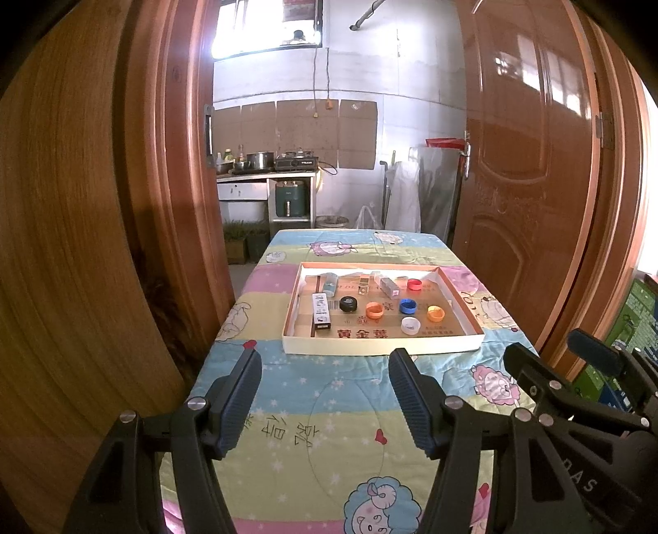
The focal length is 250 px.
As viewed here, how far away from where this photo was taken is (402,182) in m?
1.477

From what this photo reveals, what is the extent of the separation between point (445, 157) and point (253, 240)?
5.318 feet

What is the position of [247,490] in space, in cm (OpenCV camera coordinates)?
(-7.5, 19.5, 17.5)

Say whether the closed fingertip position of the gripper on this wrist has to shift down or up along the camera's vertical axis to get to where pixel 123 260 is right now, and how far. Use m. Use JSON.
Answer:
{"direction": "up", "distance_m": 0.060}

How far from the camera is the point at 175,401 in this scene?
0.257 metres

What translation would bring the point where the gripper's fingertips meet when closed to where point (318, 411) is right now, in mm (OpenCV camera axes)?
(-9, 108, 134)

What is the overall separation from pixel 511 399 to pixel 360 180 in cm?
219.5

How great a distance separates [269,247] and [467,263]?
941 mm

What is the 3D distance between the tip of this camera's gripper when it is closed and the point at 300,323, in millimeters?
272

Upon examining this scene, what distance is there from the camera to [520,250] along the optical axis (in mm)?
666

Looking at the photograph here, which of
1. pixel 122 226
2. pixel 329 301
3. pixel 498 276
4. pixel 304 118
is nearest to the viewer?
pixel 122 226

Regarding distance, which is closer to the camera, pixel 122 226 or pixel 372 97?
pixel 122 226

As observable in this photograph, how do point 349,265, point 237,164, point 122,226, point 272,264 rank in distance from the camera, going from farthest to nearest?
point 237,164 > point 272,264 > point 349,265 > point 122,226

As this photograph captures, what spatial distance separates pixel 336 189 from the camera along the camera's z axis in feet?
7.136

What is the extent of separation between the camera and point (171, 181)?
0.247 meters

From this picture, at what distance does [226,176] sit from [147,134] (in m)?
1.672

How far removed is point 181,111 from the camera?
0.723ft

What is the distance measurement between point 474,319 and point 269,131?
226.9cm

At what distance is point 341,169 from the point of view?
209.7 cm

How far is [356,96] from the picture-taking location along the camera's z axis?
5.755 ft

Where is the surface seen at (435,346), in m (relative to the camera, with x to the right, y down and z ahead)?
(0.155, 0.085, 0.330)

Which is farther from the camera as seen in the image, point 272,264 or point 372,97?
point 372,97

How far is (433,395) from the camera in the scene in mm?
81

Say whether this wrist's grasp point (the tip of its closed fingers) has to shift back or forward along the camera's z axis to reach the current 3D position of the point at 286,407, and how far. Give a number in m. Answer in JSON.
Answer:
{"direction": "forward", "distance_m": 0.135}

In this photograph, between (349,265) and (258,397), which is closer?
(258,397)

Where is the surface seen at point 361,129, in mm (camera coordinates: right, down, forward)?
(314, -1400, 1915)

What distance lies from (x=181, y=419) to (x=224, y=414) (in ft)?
0.050
